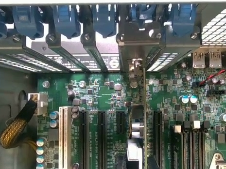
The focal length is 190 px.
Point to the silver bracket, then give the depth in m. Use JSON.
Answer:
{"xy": [132, 44], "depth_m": 0.110}

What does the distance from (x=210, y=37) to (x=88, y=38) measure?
0.348 feet

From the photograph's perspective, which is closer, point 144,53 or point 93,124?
point 144,53

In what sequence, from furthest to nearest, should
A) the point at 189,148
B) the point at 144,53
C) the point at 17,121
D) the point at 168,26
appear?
the point at 189,148
the point at 17,121
the point at 144,53
the point at 168,26

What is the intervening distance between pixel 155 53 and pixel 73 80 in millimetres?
119

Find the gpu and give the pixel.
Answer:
(136, 121)

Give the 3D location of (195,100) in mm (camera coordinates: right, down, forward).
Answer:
(91, 18, 205)

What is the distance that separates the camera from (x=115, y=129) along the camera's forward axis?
0.215m

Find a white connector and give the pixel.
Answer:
(39,103)

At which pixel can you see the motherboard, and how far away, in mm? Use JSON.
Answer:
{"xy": [96, 93], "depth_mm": 219}

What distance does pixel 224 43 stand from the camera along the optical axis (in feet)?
0.571

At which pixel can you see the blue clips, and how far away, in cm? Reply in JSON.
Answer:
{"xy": [105, 20], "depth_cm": 9.8}

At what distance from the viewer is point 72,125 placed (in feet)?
0.708

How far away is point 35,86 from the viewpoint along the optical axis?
0.748 ft

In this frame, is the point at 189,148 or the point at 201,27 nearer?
the point at 201,27

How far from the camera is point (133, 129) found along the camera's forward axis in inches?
6.18

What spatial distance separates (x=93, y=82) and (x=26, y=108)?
0.079m

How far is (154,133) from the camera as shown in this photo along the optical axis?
21.0 cm

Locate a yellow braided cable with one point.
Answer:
(14, 133)

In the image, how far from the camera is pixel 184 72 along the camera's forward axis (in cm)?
21.5

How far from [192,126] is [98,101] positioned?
0.344 feet

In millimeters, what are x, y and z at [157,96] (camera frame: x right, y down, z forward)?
(51, 14, 216)

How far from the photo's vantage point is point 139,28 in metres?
0.109
